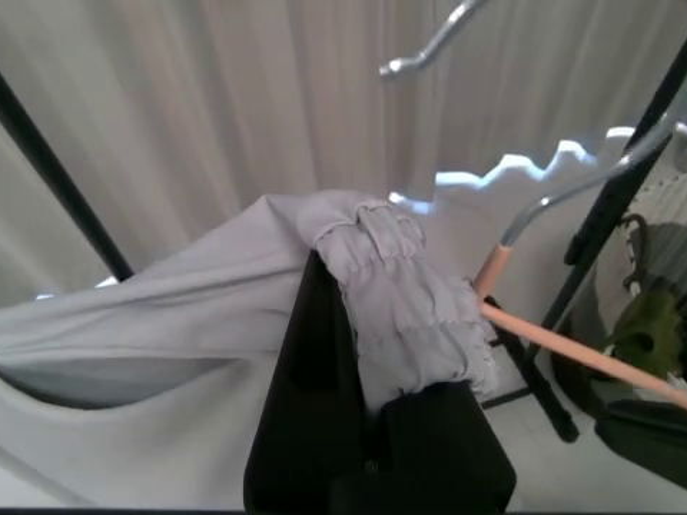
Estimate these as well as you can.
Relative to the camera, the surface at (249, 86) sits at a depth of 43.1 inches.
The surface at (136, 33) lies at a distance from the surface at (0, 236) of about 26.7 inches.
The distance from the camera to the surface at (600, 488) is 41.8 inches.
The camera is separated from the surface at (594, 109) by 60.6 inches.
